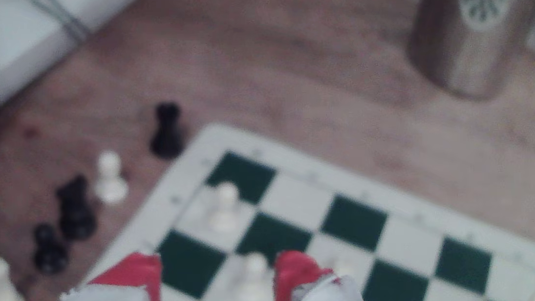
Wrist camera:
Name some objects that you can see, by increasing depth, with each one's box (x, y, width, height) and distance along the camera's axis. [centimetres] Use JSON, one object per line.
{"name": "black chess piece", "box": [34, 223, 34, 52], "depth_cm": 28.1}
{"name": "black chess piece", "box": [56, 174, 41, 66], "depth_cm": 29.3}
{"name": "white chess piece", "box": [208, 182, 31, 50], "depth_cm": 30.7}
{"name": "white chess piece", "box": [94, 150, 34, 55], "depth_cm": 31.6}
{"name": "black chess piece", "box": [150, 102, 34, 57], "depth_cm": 33.4}

